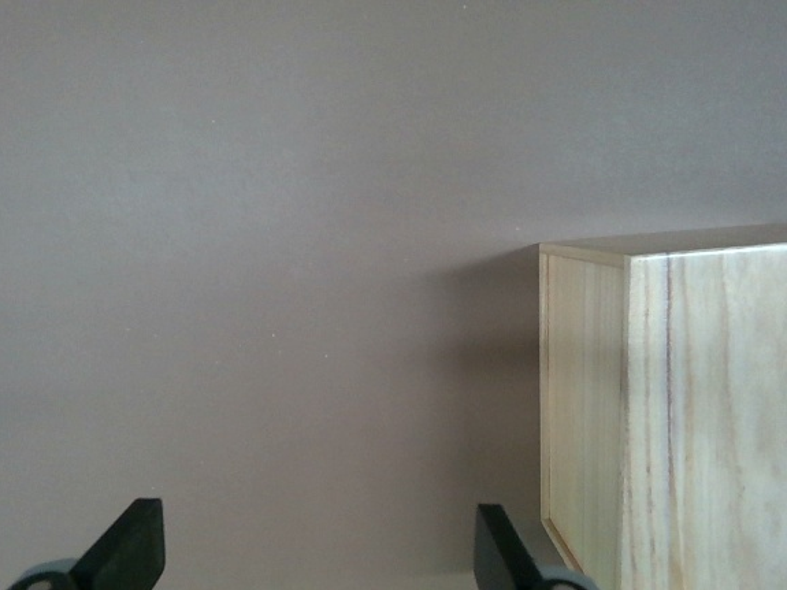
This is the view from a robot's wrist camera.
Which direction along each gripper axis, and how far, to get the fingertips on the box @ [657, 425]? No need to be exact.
Right: 25 cm; down: 3 cm; forward: 25 cm

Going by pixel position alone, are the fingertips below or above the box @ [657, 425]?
Below

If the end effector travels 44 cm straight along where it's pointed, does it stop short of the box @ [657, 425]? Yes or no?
No

